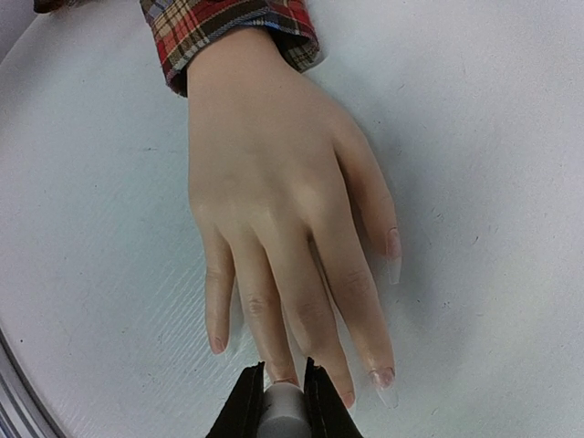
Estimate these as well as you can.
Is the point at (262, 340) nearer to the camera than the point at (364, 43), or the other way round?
point at (262, 340)
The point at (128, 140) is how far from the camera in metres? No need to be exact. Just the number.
0.18
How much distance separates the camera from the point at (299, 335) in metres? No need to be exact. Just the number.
0.12
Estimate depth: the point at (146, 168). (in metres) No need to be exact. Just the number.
0.18
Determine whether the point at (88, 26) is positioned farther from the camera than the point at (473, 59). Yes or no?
Yes
